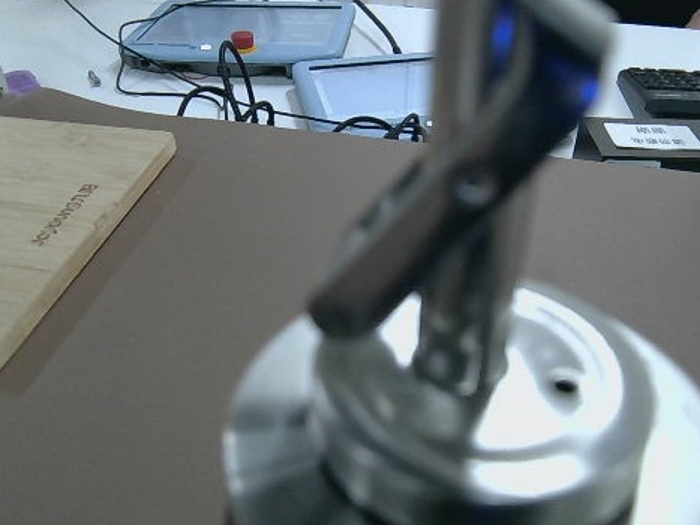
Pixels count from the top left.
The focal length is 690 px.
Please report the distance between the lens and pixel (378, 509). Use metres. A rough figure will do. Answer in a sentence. From the viewpoint of this photo, pixel (378, 509) is 0.13m away.
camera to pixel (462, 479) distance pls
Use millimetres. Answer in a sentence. The z-distance from the camera to pixel (462, 479) is 118mm.
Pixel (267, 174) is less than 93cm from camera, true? yes
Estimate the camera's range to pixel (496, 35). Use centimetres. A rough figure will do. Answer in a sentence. Pixel (496, 35) is at a depth of 10cm.
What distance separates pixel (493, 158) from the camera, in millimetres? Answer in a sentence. Along the camera's viewing axis, pixel (493, 158) is 107mm out.
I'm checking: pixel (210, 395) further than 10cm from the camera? yes
